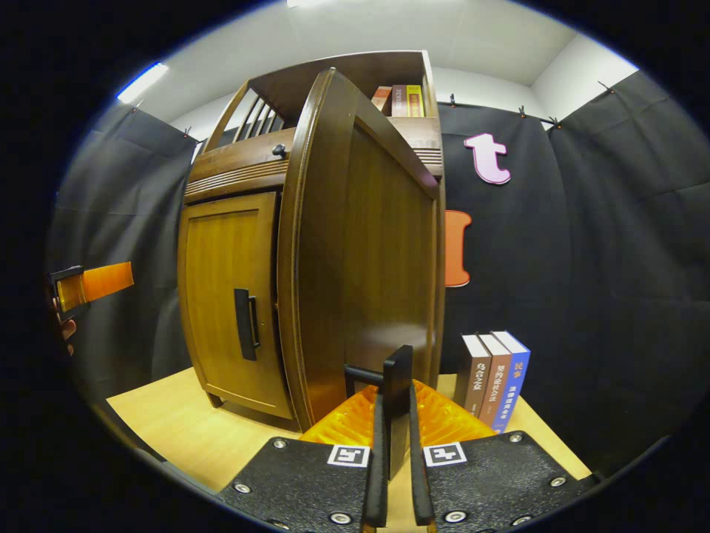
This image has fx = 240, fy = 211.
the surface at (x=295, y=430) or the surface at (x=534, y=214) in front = the surface at (x=295, y=430)
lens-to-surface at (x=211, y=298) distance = 43 cm
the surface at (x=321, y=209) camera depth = 13 cm
